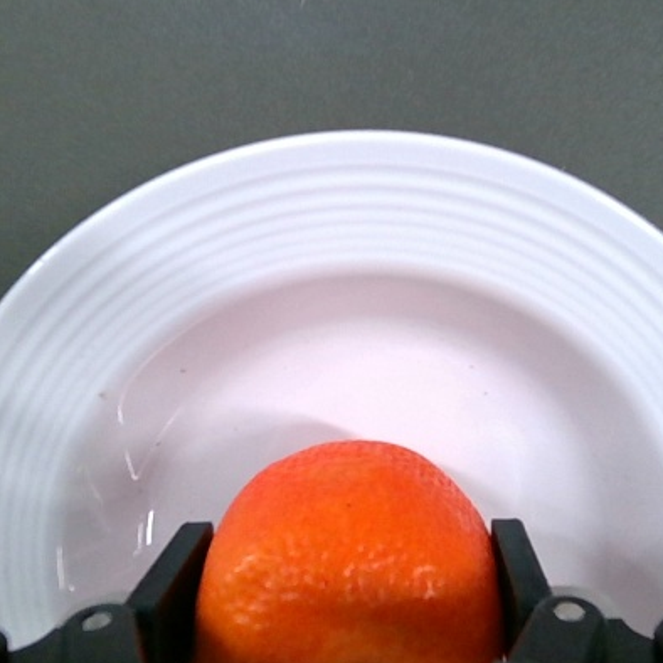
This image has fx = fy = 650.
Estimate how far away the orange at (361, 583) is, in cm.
12.7
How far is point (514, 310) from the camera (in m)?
0.156
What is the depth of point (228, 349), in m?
0.166
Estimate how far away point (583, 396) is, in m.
0.163
